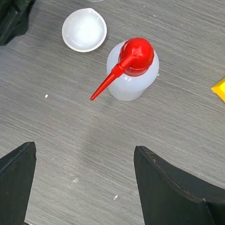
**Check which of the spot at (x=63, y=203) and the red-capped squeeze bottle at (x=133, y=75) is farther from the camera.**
The spot at (x=63, y=203).

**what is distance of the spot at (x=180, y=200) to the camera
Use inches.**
3.0 inches.

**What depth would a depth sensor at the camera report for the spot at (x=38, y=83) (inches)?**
14.5 inches.

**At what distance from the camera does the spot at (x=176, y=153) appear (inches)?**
14.4 inches.

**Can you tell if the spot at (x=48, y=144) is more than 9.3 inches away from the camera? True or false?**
True.

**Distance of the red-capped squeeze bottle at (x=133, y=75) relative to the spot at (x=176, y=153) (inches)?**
6.4 inches.

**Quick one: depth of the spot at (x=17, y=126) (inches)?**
14.3 inches.

